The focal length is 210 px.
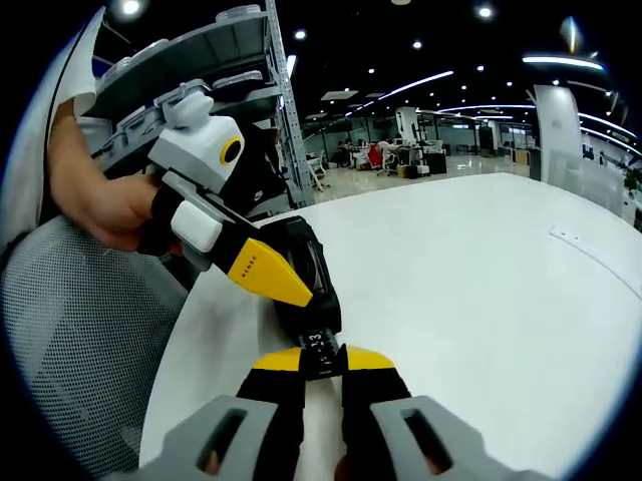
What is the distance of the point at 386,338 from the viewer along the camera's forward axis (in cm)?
15.2

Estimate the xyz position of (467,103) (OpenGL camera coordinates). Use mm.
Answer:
(4480, 4524, -4326)

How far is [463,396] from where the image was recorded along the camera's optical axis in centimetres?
8.8

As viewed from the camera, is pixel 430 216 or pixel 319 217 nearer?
pixel 430 216

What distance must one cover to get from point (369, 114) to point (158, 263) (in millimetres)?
6928

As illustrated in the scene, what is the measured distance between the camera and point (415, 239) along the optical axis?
0.286 m

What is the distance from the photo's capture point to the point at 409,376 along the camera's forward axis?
11.7 cm

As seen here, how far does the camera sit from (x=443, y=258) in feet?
0.760

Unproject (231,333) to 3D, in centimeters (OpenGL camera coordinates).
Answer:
(-9.3, -8.5, -18.4)

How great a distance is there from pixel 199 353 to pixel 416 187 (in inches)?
24.02

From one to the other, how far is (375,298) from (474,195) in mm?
433

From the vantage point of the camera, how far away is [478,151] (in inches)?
190.58

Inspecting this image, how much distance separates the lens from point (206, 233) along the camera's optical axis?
0.107 meters

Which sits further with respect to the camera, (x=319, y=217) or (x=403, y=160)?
(x=403, y=160)

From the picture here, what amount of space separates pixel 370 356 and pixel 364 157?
5723mm

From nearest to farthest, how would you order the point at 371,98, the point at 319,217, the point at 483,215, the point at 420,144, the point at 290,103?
the point at 483,215
the point at 319,217
the point at 290,103
the point at 420,144
the point at 371,98

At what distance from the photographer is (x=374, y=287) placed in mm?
214
